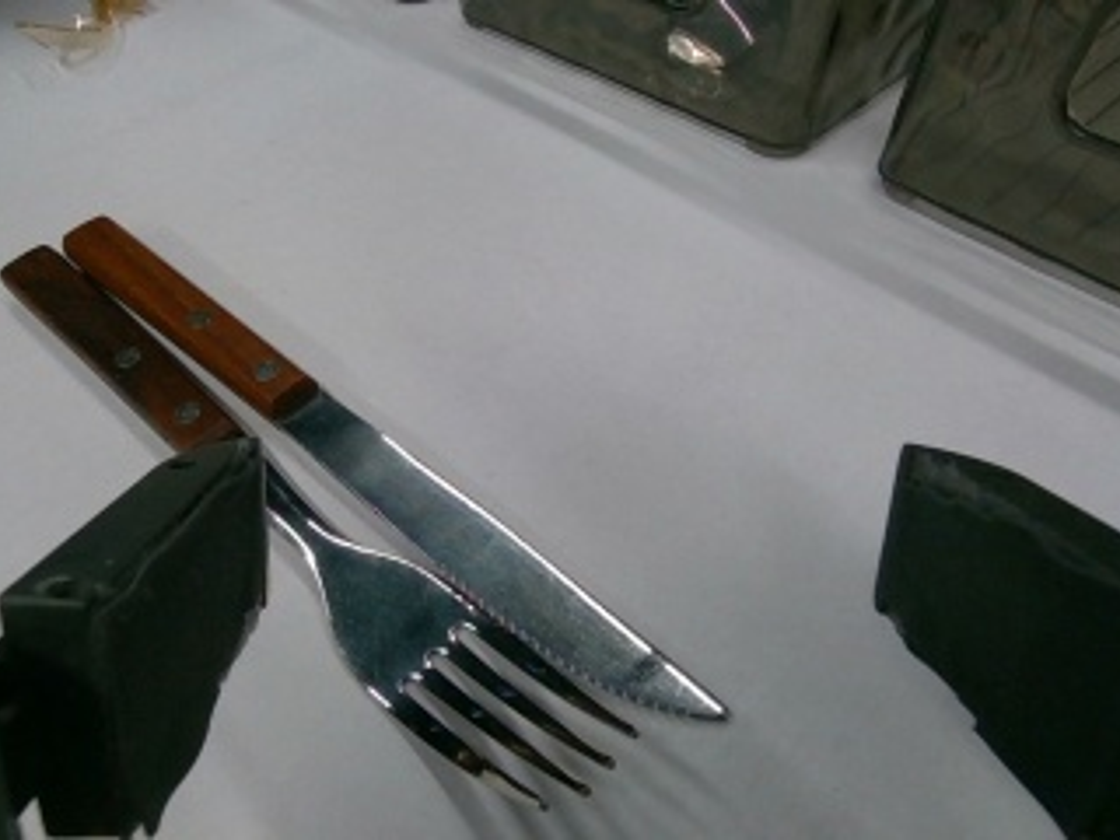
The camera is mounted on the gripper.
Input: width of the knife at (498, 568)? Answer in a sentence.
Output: To fit around the knife at (498, 568), the fingers should spread 14 mm.
